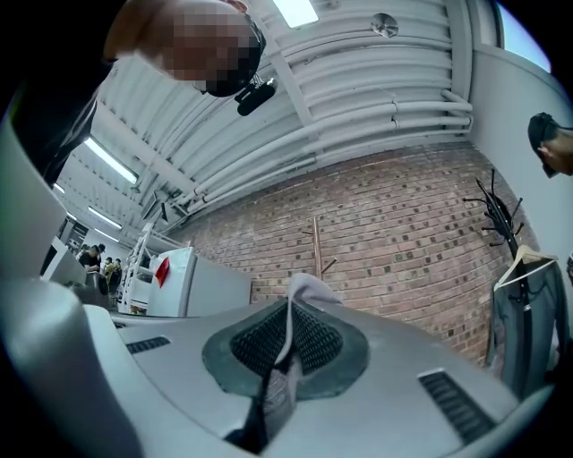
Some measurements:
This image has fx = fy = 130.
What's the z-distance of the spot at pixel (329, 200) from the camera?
approx. 1116 mm
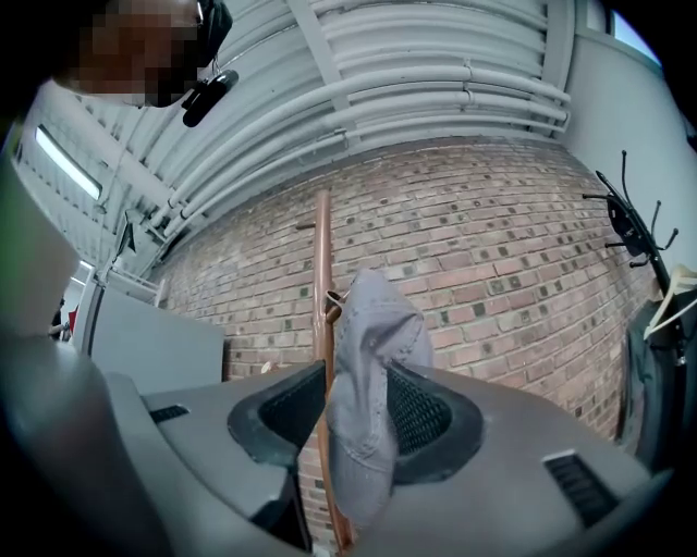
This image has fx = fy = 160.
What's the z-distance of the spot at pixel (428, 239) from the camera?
approx. 564 mm
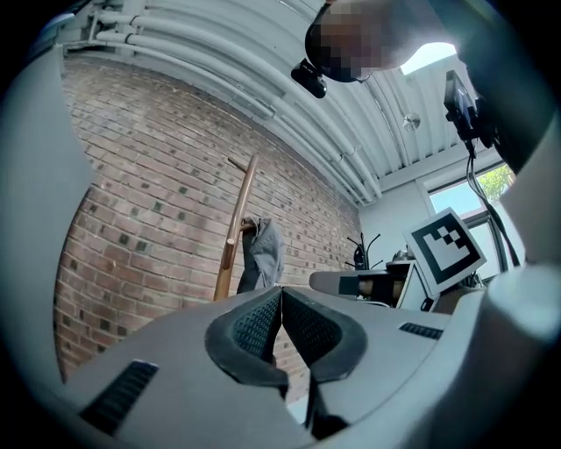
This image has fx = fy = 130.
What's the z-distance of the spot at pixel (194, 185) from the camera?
approx. 563 mm
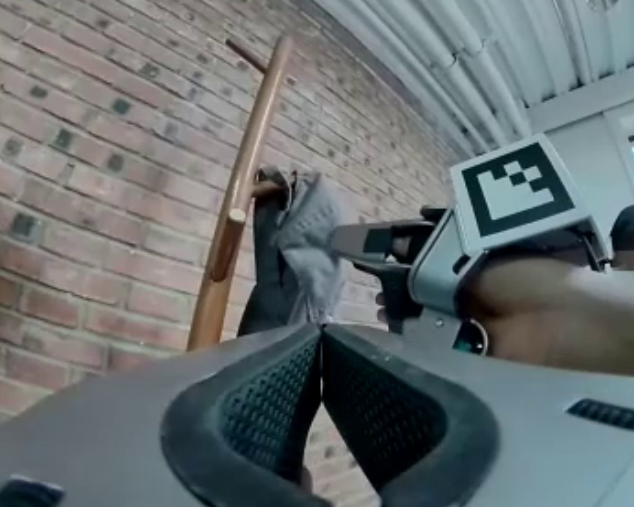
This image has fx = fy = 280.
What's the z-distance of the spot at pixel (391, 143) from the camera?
approx. 1126 mm
